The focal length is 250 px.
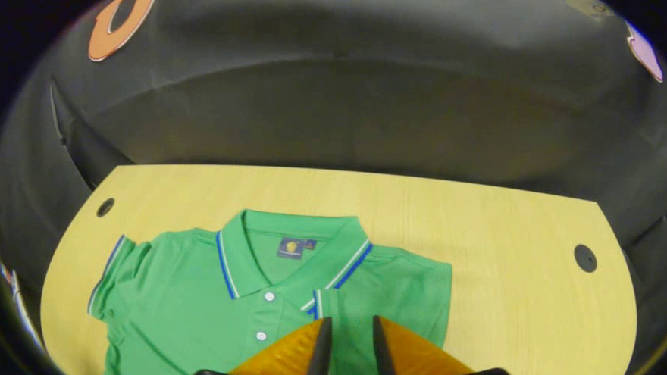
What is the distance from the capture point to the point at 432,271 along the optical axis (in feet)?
0.730

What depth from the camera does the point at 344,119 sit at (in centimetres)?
31.2

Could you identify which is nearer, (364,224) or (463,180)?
(364,224)

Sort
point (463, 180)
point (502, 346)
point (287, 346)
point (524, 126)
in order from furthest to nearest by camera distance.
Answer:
point (463, 180) → point (524, 126) → point (502, 346) → point (287, 346)

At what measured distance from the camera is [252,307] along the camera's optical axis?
20.1 centimetres

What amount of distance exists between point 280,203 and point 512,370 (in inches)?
14.19

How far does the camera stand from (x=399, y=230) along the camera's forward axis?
27.5 centimetres

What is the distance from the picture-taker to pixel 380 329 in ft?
0.376

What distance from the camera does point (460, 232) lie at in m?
0.264

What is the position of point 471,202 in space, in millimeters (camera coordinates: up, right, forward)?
(-20, 194, 305)

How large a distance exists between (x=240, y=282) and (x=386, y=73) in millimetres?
307

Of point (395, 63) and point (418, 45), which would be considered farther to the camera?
point (395, 63)

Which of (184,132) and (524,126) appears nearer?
(524,126)

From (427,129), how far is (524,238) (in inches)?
8.32

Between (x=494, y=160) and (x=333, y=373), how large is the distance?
0.359 metres

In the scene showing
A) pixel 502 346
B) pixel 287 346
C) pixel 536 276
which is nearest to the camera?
pixel 287 346

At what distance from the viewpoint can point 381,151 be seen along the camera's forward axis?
1.109ft

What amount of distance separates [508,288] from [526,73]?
0.288 m

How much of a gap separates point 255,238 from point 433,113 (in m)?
0.277

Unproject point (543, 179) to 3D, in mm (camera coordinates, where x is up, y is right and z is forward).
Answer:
(28, 343, 291)

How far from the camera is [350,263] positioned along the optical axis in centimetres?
23.7

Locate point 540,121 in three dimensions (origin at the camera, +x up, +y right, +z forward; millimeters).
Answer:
(113, 271, 228)

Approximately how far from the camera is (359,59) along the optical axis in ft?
0.806
